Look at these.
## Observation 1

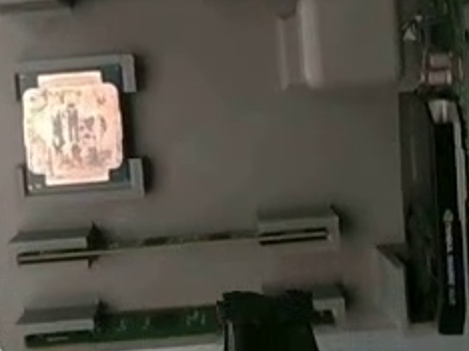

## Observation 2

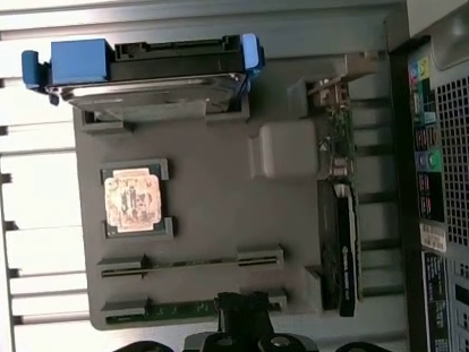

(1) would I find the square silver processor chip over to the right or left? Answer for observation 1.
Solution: Left.
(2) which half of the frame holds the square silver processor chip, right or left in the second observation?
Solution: Left.
